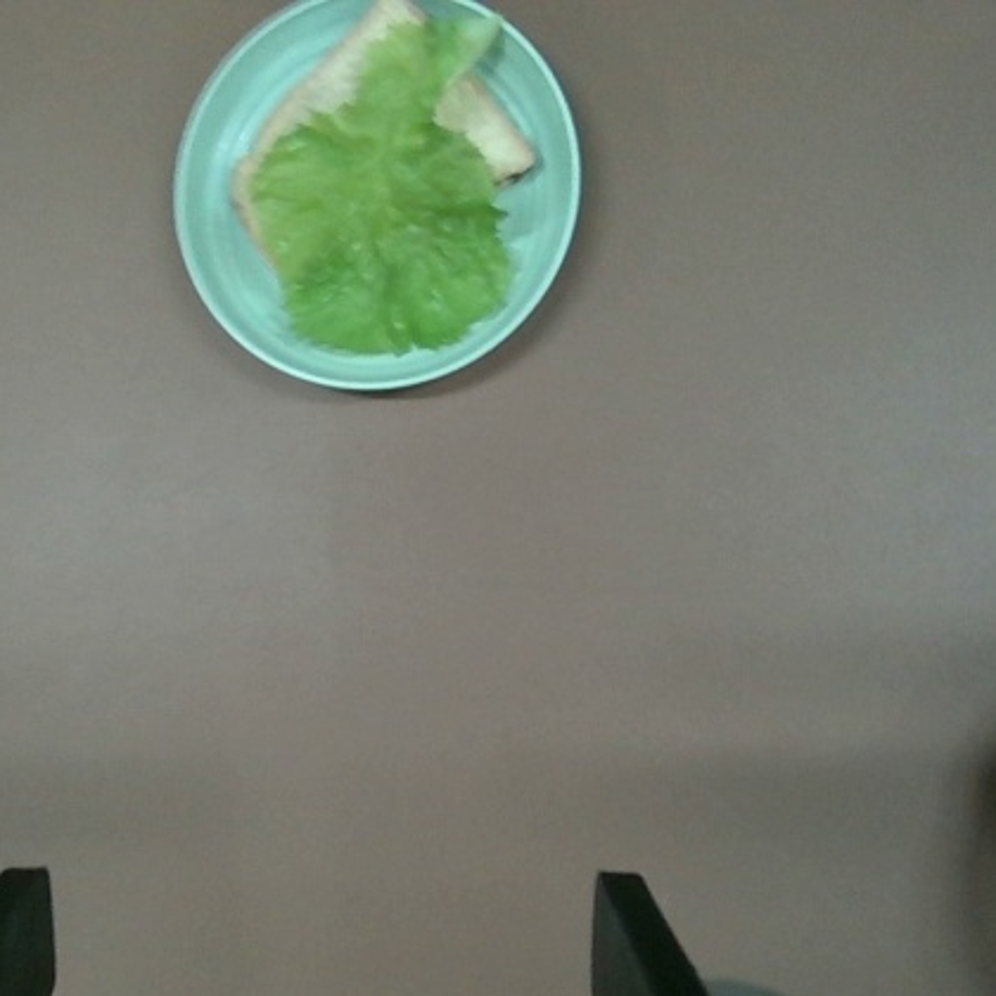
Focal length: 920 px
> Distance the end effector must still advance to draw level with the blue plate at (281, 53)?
Approximately 31.8 centimetres.
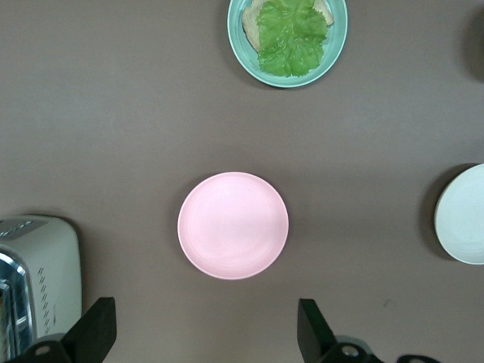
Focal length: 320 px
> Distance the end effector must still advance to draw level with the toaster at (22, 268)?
Approximately 23.6 centimetres.
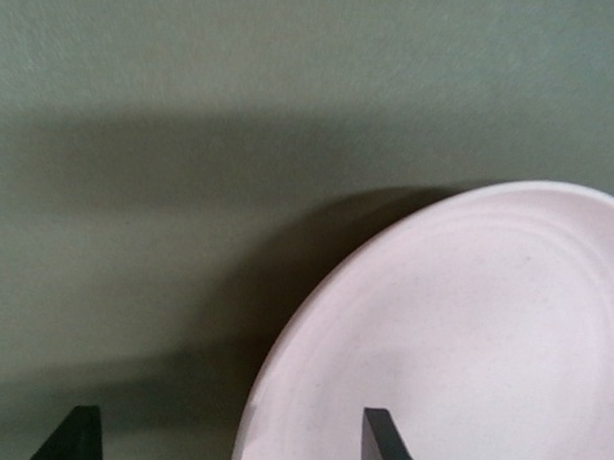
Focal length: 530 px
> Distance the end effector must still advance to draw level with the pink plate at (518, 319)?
Approximately 4.0 centimetres.
